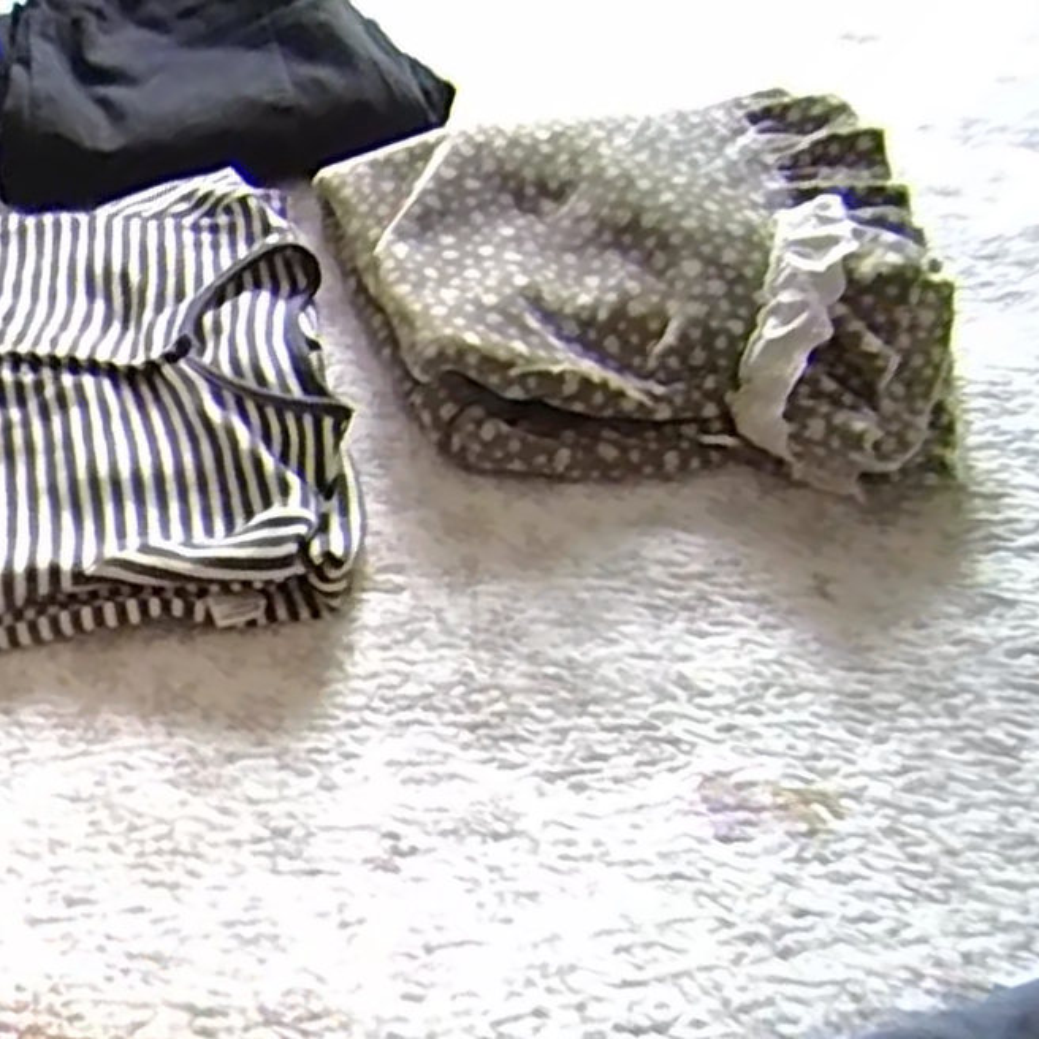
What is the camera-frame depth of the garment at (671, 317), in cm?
63.7
